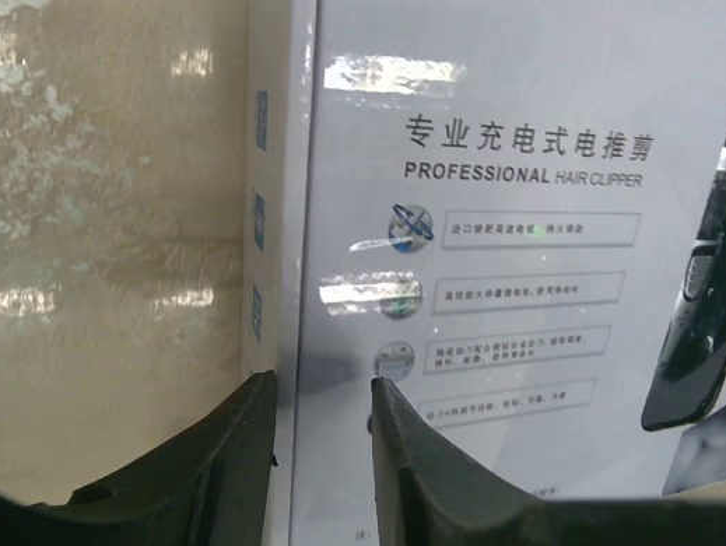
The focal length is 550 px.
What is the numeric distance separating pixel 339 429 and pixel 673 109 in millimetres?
145

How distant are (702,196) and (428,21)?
0.402 ft

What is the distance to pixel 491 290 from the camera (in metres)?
0.169

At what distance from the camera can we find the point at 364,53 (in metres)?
0.132

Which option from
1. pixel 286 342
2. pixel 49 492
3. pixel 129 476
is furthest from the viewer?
pixel 49 492

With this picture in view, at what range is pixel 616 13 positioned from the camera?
0.511ft

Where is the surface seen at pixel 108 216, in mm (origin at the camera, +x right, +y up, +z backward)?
(-82, 18, -175)

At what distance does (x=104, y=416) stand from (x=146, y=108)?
11.0 cm

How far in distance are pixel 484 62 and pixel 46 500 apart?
0.211 meters

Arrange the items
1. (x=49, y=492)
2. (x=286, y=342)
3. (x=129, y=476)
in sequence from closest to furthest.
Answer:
(x=129, y=476)
(x=286, y=342)
(x=49, y=492)

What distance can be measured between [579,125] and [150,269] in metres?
0.145

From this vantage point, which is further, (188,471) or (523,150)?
(523,150)

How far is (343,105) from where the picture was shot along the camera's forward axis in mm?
133

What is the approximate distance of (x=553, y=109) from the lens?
157 millimetres

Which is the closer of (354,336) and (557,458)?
(354,336)

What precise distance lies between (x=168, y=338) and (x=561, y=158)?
0.145m

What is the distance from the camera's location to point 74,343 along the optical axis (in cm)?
18.3

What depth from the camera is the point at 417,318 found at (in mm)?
161

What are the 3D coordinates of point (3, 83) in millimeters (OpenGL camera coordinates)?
(-102, 54, -154)

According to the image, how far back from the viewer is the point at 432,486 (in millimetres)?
75

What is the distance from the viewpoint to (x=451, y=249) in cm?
15.9

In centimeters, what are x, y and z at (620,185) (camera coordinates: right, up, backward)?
(8.2, 2.8, -17.6)

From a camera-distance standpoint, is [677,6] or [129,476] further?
[677,6]
